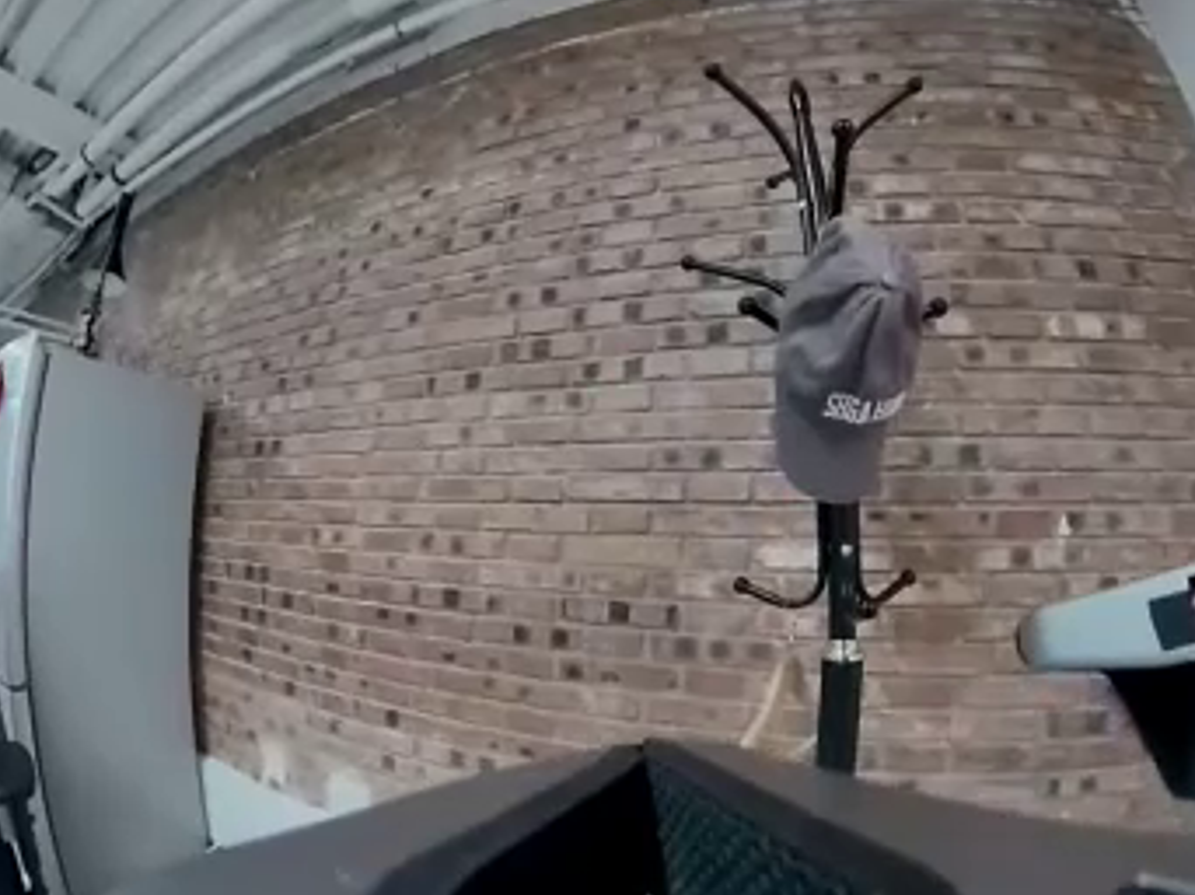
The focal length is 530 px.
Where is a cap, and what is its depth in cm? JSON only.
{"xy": [847, 344], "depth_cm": 45.7}
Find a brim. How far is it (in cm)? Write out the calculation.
Location: (833, 466)
Opposite edges: (777, 447), (880, 468)
Size in the image = √((880 − 777)² + (468 − 447)²) = 105 px
Real size ≈ 11.6 cm
Distance from the camera = focal length × real size ÷ size in the image = 530 × 11.6 ÷ 105 = 58.6 cm
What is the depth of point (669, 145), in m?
1.091
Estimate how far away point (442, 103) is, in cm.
131.4
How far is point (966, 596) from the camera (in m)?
0.845
